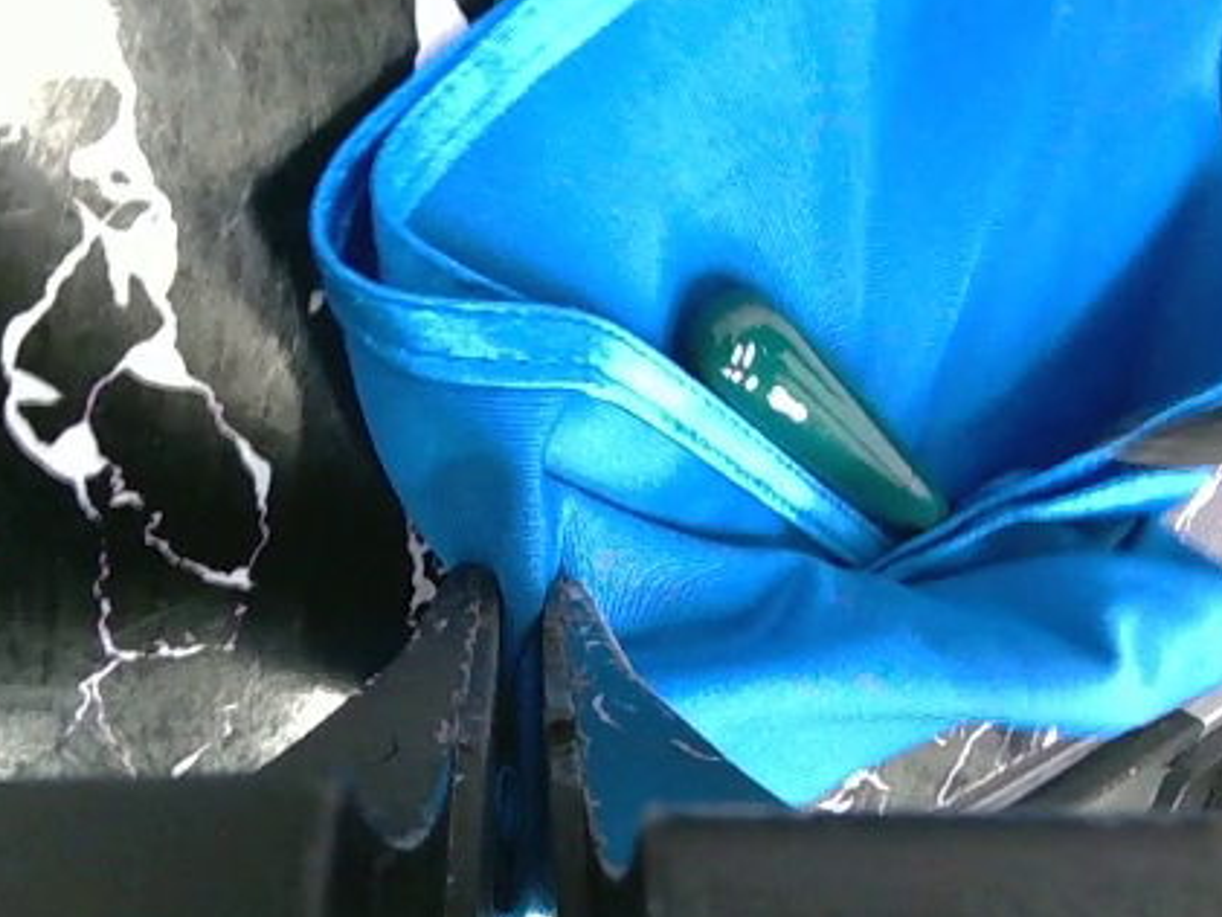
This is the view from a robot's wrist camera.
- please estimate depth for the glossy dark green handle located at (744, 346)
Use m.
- Approximately 0.160 metres
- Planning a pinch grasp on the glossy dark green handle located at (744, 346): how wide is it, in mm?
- Approximately 14 millimetres
